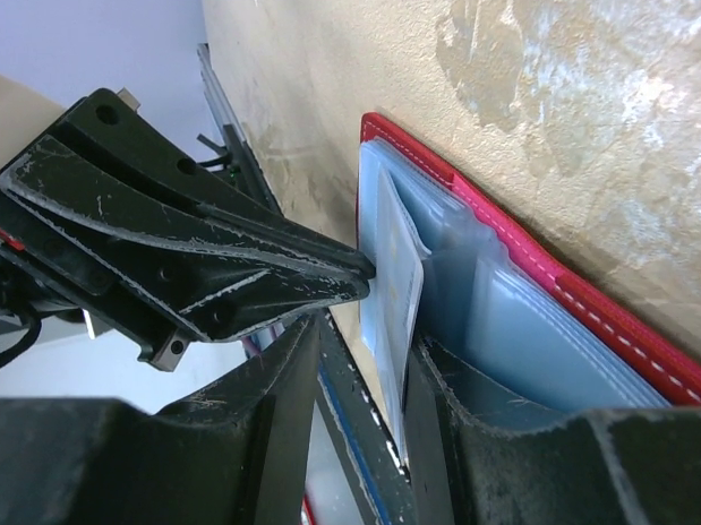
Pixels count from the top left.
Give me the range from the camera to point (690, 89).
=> It's about 6.3 centimeters away.
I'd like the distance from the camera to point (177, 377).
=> Roughly 270.1 centimeters.
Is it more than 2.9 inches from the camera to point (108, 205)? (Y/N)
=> Y
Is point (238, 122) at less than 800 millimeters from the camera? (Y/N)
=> Y
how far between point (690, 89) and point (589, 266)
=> Straight line: 3.5 centimeters.
